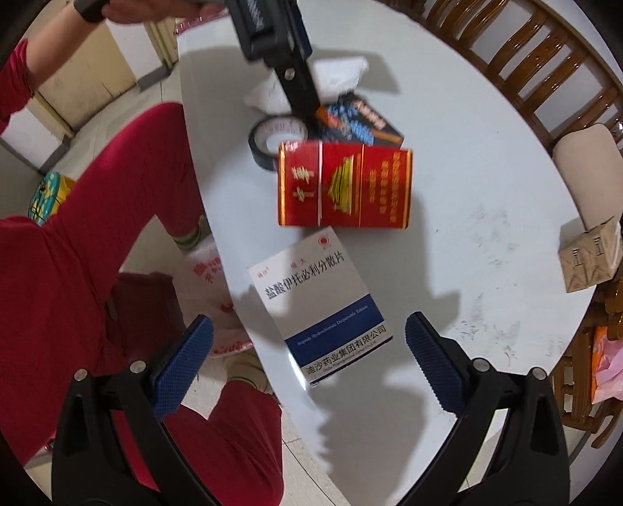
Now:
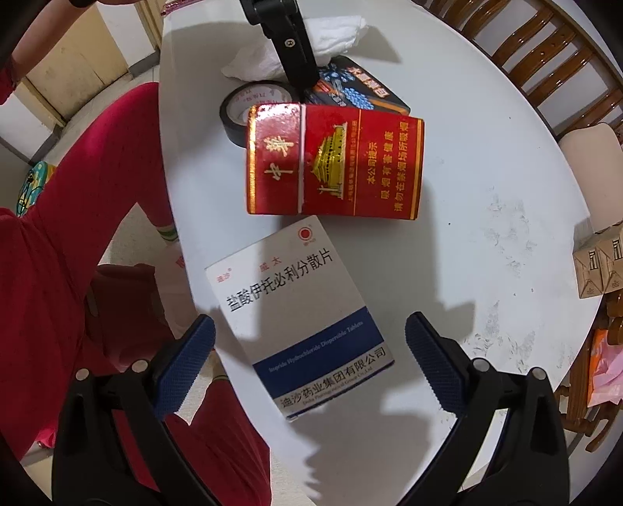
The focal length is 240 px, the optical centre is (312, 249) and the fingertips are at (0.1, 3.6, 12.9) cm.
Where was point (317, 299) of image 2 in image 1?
[333, 289]
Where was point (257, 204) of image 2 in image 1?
[287, 219]
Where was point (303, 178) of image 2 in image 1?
[321, 199]
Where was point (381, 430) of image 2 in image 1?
[384, 402]
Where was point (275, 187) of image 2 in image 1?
[300, 206]
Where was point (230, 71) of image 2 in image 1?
[252, 101]
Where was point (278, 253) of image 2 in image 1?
[304, 255]
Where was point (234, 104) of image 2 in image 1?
[260, 134]
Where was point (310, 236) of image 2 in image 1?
[327, 242]
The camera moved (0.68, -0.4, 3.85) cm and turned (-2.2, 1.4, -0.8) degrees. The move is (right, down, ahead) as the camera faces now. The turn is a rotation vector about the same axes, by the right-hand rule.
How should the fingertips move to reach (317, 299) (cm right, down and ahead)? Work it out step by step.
Same point in image 1: (333, 289)
Lens distortion: small
Corrected for the turn = (333, 289) rotated by (2.2, -1.4, 0.8) degrees = (327, 280)
Parallax in y = 280 - 299 = -19 px
Pixels from centre = 280 - 249 = 31 px
Depth = (focal length * move down - pixels from centre * move ahead) / parallax = (240 * (-0.4) - 31 * 3.85) / (-19) = (-96 - 119.35) / (-19) = -215.35 / (-19) = 11.3 cm
Right of the camera = (x - centre x) * depth / focal length = (317 - 312) * 11.3 / 240 = 0.2 cm
Down from the camera = (y - centre y) * depth / focal length = (299 - 249) * 11.3 / 240 = 2.4 cm
From the fingertips = (right, down, depth) - fingertips = (0.2, 2.4, 11.3) - (0.1, 3.6, 12.9) = (0.1, -1.2, -1.6) cm
Between the fingers? maybe
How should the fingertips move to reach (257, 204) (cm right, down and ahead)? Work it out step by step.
Same point in image 1: (287, 219)
Lens distortion: too large to triangulate
Estimated depth ≈ 11.3 cm
Right of the camera = (x - centre x) * depth / focal length = (257 - 312) * 11.3 / 240 = -2.6 cm
Down from the camera = (y - centre y) * depth / focal length = (204 - 249) * 11.3 / 240 = -2.1 cm
From the fingertips = (right, down, depth) - fingertips = (-2.6, -2.1, 11.3) - (0.1, 3.6, 12.9) = (-2.7, -5.7, -1.6) cm
Between the fingers? no
